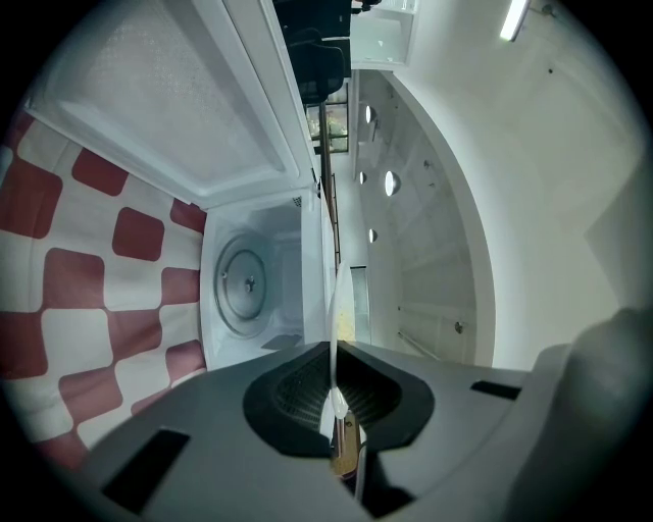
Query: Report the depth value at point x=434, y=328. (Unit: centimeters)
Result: 313.8 cm
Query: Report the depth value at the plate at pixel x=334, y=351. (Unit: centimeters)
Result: 9.8 cm
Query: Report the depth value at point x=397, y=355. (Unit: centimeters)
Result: 7.6 cm
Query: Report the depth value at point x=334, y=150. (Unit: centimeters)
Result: 492.7 cm
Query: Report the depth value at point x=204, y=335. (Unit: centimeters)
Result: 22.3 cm
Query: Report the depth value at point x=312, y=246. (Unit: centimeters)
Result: 22.2 cm
